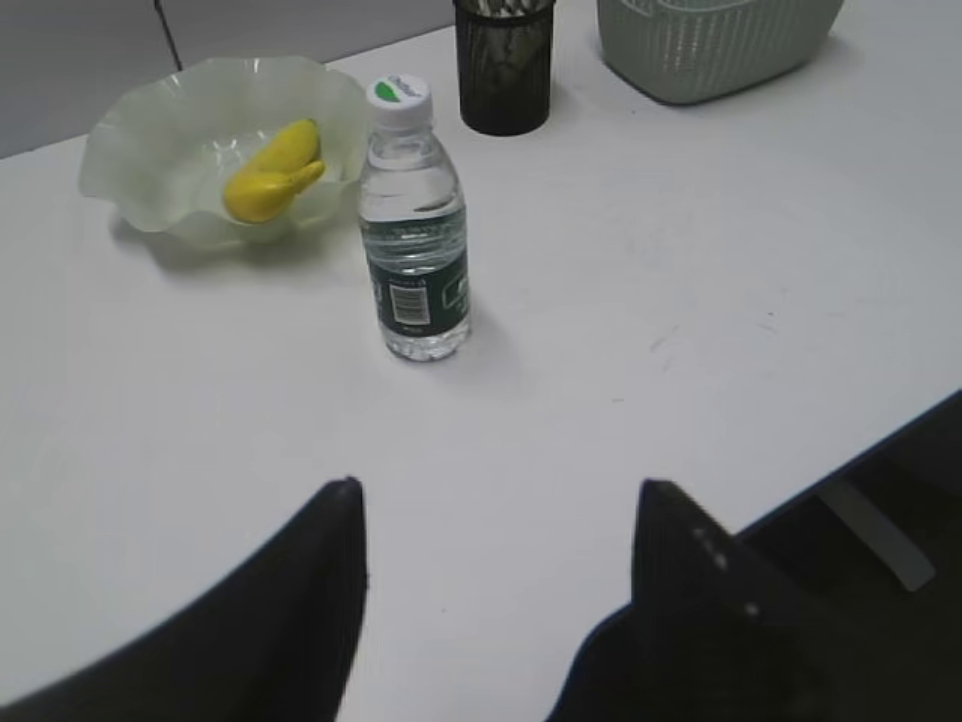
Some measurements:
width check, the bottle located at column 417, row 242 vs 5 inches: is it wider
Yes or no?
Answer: No
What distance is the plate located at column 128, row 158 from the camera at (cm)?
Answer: It's roughly 55.9 centimetres from the lens.
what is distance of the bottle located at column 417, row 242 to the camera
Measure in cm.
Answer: Depth: 39.0 centimetres.
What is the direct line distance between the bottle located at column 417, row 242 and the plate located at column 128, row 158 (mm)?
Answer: It's about 297 millimetres.
